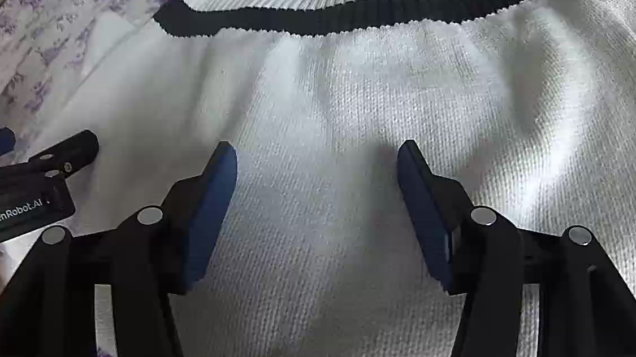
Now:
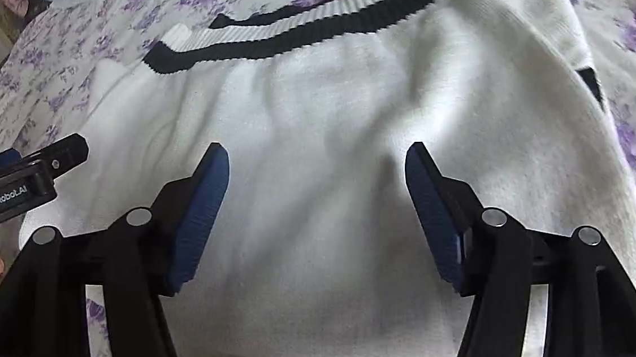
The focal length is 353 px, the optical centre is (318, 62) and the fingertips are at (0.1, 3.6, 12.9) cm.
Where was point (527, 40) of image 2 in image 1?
out of view
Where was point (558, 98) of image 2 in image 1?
out of view
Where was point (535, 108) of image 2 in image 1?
out of view
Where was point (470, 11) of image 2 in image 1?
[576, 18]
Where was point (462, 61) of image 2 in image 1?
[578, 84]
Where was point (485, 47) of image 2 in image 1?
[599, 68]
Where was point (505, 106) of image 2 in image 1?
[628, 152]
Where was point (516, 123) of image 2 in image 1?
out of view
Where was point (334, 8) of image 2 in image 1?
out of view
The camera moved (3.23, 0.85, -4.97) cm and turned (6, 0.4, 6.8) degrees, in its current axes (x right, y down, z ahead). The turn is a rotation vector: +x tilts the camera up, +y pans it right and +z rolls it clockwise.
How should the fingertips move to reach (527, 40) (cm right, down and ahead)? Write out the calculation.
Match in image 1: out of view, so can't triangulate
Depth by eye: about 14.0 cm
Right of the camera: about 9.5 cm
Down from the camera: about -1.0 cm
From the fingertips = (right, down, depth) - fingertips = (9.5, -1.0, 14.0) - (0.1, 3.6, 12.9) = (9.4, -4.6, 1.1) cm
Would the fingertips close on that exact spot? no
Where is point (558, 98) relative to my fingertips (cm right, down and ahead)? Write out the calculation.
Match in image 1: out of view, so can't triangulate
Depth by eye: about 11.2 cm
Right of the camera: about 9.2 cm
Down from the camera: about 1.4 cm
From the fingertips = (right, down, depth) - fingertips = (9.2, 1.4, 11.2) - (0.1, 3.6, 12.9) = (9.1, -2.2, -1.7) cm
Would the fingertips close on that exact spot? no
